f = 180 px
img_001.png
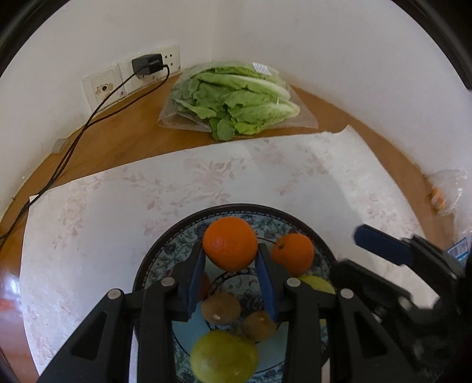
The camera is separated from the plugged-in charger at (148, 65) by 25 cm.
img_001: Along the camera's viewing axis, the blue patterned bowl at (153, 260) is 13 cm out.
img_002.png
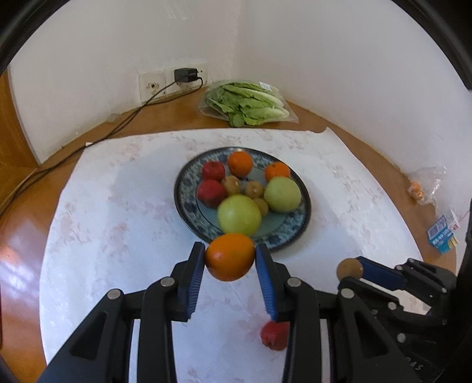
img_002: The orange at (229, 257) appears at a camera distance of 11 cm.
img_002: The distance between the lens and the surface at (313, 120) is 49 cm.
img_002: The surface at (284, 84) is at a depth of 54 cm.
